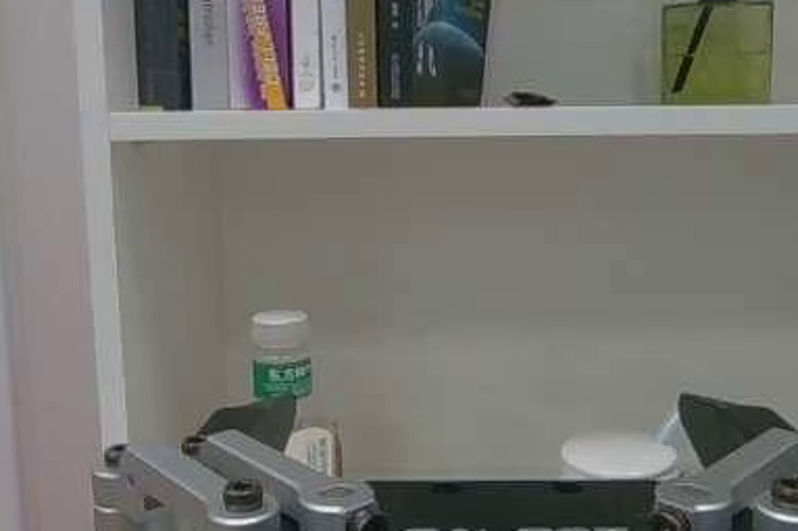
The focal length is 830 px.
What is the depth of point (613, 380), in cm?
78.8
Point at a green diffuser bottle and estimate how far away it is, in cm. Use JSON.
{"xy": [719, 34], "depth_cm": 69.1}
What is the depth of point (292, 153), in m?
0.762
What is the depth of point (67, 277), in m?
0.783
